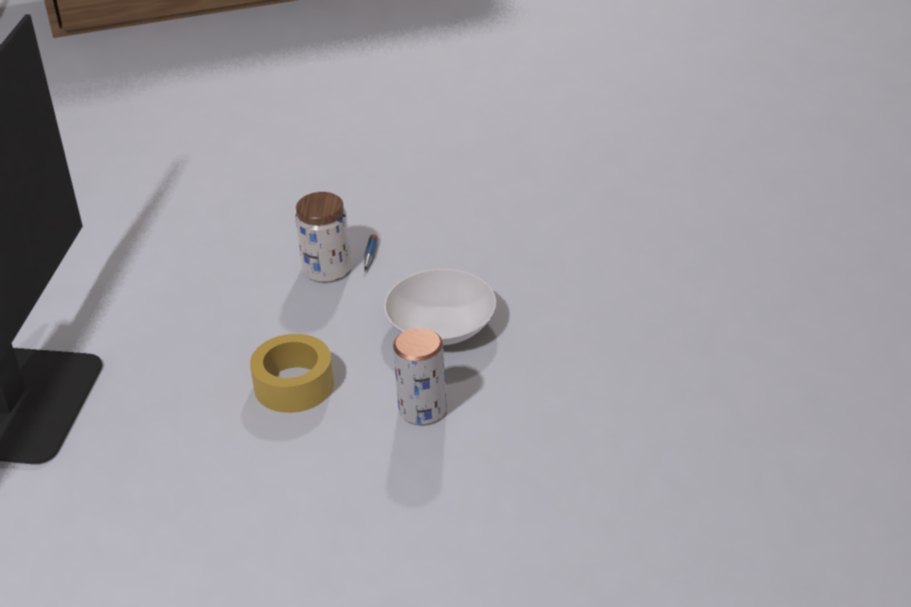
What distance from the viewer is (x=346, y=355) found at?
2060 mm

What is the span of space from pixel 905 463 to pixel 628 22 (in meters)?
1.246

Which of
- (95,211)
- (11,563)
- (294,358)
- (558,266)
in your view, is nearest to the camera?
(11,563)

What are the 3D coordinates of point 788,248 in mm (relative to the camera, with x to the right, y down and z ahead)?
(514, -86, 2218)

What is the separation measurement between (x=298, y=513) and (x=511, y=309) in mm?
488

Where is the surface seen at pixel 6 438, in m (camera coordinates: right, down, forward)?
(-0.606, 0.183, 1.937)

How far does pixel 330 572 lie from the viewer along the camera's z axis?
1.744 m

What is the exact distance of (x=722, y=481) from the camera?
183.8cm

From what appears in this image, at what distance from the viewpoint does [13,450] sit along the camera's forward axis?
191.9 cm

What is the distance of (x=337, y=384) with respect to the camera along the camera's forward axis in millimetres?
2011

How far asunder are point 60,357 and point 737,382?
3.160ft

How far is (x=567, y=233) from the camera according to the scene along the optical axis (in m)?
2.270

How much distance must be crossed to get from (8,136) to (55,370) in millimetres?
351

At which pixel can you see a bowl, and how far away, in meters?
[441,303], 2.135 meters

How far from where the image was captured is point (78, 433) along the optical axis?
6.408ft

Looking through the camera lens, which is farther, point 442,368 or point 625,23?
point 625,23

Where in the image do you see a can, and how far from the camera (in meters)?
[419, 376], 1.881 meters

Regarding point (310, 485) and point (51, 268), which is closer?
point (310, 485)

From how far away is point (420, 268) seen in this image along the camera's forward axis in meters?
2.213
